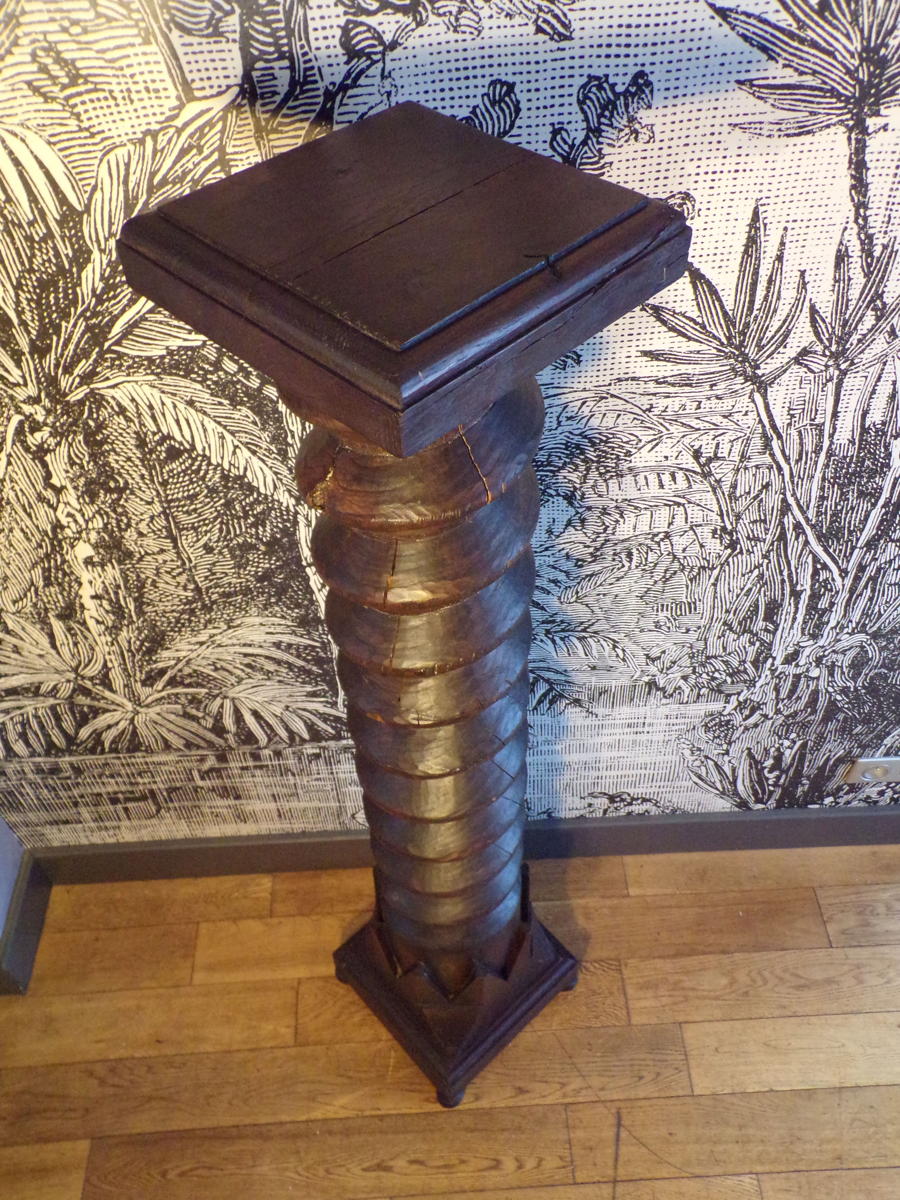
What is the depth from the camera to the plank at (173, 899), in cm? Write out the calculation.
Edge pixels: (47, 909), (271, 893)
Real size across the line of sight ≈ 39.0 cm
Size in the image = √((271 − 47)² + (909 − 893)²) = 225 px
Focal length ≈ 970 px
Distance from the camera = focal length × real size / size in the image = 970 × 39.0 / 225 = 168.1 cm
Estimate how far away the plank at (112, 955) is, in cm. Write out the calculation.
Edge pixels: (35, 965), (194, 952)
Real size across the line of sight ≈ 26.8 cm
Size in the image = √((194 − 35)² + (965 − 952)²) = 160 px
Distance from the camera = focal length × real size / size in the image = 970 × 26.8 / 160 = 162.5 cm
